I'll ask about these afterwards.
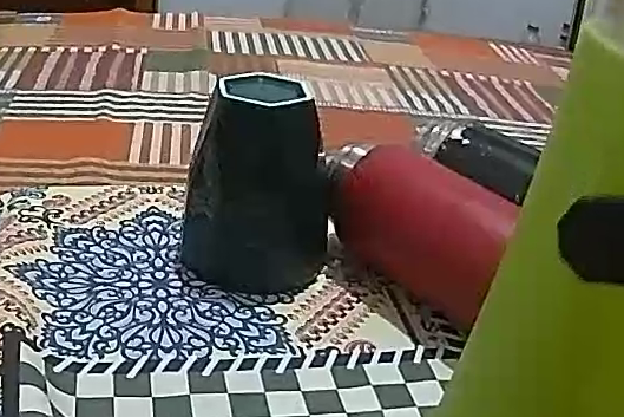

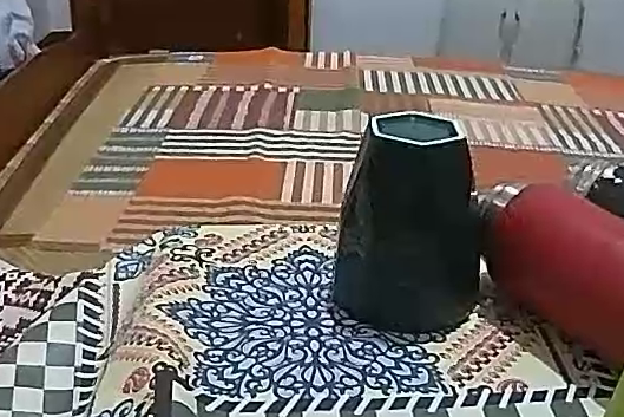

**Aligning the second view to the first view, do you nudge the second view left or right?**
Left

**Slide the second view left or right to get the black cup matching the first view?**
Left

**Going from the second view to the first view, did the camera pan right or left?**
Right

